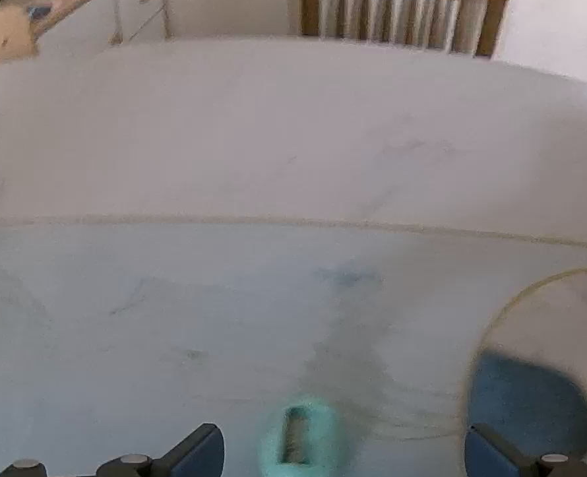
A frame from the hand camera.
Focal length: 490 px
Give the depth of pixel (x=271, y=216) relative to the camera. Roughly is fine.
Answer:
It's about 29 cm away.
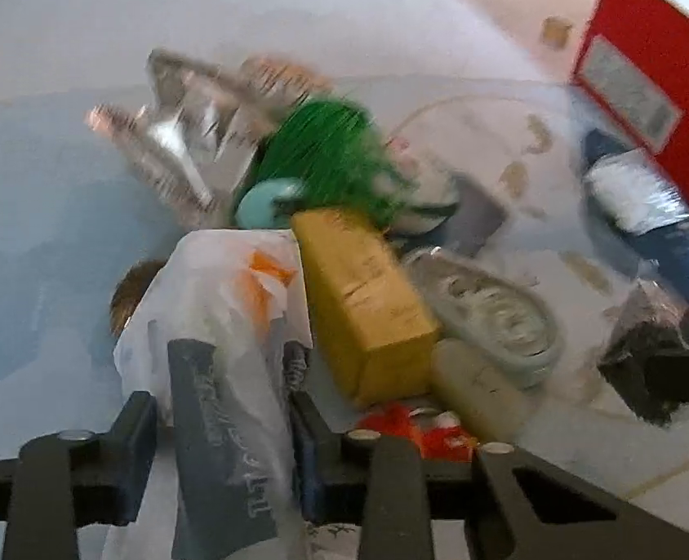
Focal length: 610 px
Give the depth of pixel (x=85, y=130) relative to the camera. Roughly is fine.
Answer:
It's about 31 cm away.
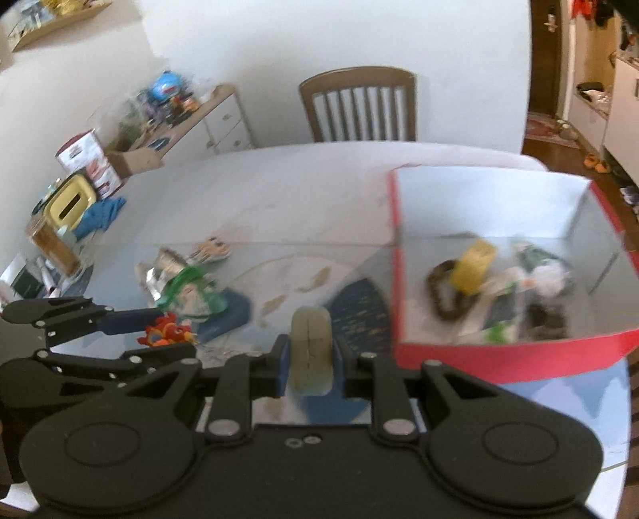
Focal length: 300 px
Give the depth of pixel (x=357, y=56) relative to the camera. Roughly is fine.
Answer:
It's about 95 cm away.
